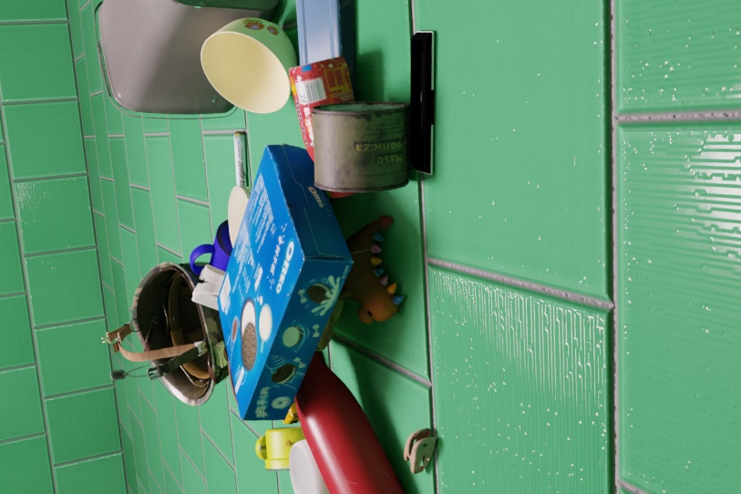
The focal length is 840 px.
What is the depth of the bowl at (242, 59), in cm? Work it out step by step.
Edge pixels: (200, 61), (296, 61)
True size ≈ 11.6 cm
Apparent size = 296 - 200 = 96 px
Distance = focal length · true size / apparent size = 840 · 11.6 / 96 = 101.5 cm
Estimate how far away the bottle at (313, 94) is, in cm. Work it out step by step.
Edge pixels: (316, 61), (341, 197)
True size ≈ 14.0 cm
Apparent size = √((341 - 316)² + (197 - 61)²) = 138 px
Distance = focal length · true size / apparent size = 840 · 14.0 / 138 = 85.2 cm
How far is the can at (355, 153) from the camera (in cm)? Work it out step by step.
Edge pixels: (313, 148), (409, 148)
True size ≈ 8.9 cm
Apparent size = 409 - 313 = 96 px
Distance = focal length · true size / apparent size = 840 · 8.9 / 96 = 77.9 cm
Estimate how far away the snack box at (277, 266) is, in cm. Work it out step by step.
Edge pixels: (313, 165), (237, 407)
True size ≈ 27.6 cm
Apparent size = √((313 - 237)² + (407 - 165)²) = 254 px
Distance = focal length · true size / apparent size = 840 · 27.6 / 254 = 91.3 cm
